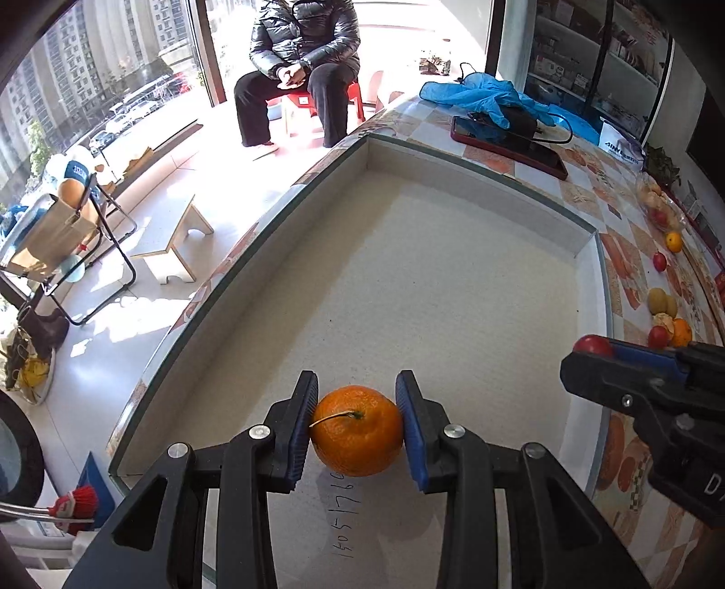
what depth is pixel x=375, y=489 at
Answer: 11.0 centimetres
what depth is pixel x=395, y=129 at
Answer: 27.3 centimetres
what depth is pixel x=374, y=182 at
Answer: 21.7 centimetres
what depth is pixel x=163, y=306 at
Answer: 80.0 centimetres
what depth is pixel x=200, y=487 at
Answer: 6.1 centimetres
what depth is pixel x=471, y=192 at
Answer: 20.2 centimetres
